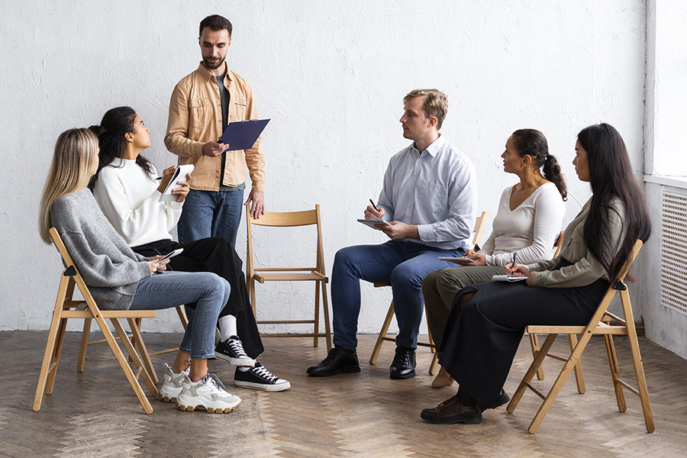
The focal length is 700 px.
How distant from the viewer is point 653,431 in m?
3.00

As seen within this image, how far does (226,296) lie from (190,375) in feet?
1.33

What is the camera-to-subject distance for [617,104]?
4.93 m

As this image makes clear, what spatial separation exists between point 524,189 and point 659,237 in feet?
5.42

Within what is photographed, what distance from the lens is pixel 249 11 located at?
4.73 m

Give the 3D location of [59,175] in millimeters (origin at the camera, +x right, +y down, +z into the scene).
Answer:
(-1264, -236, 3121)

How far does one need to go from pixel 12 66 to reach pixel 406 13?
2.67 meters

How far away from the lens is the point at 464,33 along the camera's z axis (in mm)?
4844

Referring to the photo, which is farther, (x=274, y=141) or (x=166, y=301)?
(x=274, y=141)

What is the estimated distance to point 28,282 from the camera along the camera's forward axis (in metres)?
4.81

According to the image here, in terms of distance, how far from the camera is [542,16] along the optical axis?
191 inches

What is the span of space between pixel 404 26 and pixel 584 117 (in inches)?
55.6

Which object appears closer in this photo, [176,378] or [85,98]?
[176,378]

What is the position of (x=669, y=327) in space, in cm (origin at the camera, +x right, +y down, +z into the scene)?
(210, 64, 452)

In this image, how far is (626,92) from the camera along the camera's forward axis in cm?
492

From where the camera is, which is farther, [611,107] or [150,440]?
[611,107]

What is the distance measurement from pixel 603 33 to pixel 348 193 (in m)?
2.09

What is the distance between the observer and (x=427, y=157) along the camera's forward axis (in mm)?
3980

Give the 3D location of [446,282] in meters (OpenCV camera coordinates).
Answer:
(0.50, 0.26, 3.44)

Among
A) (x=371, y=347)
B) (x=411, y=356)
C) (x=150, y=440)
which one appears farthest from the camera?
(x=371, y=347)

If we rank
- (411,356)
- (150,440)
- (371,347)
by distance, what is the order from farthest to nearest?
(371,347), (411,356), (150,440)

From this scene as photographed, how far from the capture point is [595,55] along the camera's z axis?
489 centimetres

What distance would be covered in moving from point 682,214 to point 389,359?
2.02 meters
